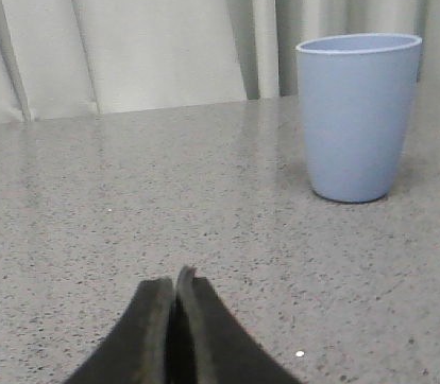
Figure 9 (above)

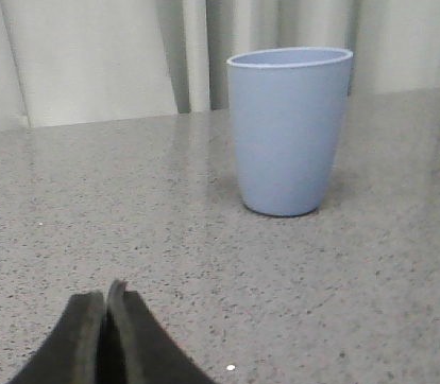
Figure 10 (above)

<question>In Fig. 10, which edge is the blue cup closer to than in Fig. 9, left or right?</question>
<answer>Left.</answer>
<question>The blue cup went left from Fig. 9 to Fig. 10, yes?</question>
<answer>Yes.</answer>
